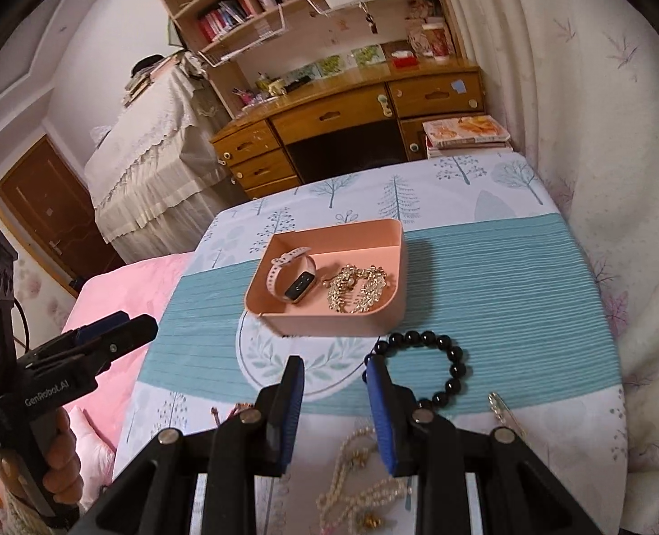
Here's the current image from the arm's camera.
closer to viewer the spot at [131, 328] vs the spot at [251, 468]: spot at [251, 468]
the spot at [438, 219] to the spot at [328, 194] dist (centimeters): 21.3
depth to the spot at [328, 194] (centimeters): 48.6
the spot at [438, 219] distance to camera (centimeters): 34.7
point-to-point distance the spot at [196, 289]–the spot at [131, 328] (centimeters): 34.2
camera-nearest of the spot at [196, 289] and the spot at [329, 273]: spot at [329, 273]
